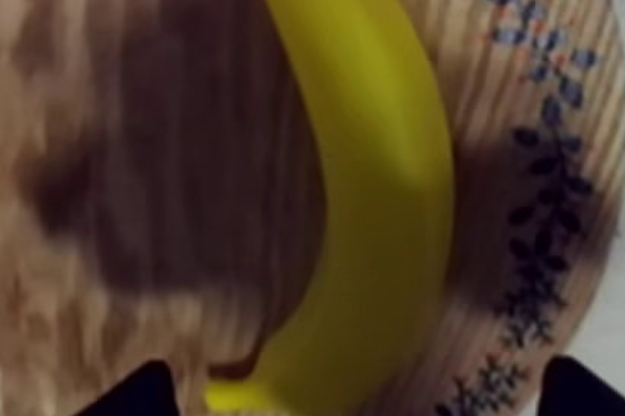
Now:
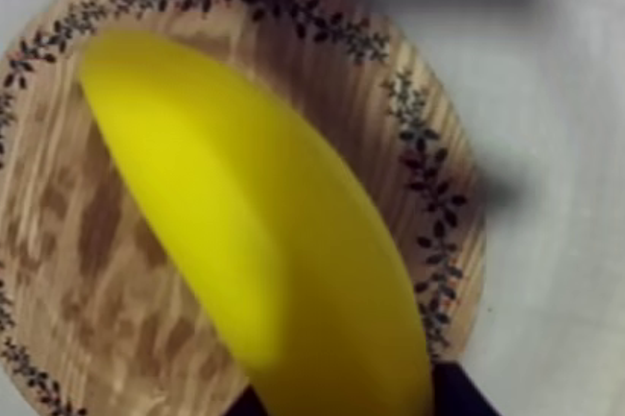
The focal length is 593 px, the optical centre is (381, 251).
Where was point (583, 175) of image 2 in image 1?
out of view
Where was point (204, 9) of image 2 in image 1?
out of view
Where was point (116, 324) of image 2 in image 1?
[21, 321]
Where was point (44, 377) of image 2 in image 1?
out of view
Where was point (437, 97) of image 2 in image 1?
out of view
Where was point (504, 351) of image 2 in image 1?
out of view
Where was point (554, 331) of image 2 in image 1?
out of view
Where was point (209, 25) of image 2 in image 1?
out of view
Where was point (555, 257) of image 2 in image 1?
out of view
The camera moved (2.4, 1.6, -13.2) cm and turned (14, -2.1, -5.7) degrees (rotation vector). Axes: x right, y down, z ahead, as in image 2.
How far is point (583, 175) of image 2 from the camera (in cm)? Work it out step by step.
Match in image 1: out of view, so can't triangulate
Estimated depth ≈ 28.6 cm
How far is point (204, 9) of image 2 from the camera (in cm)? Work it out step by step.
Match in image 1: out of view, so can't triangulate
Estimated depth ≈ 26.3 cm
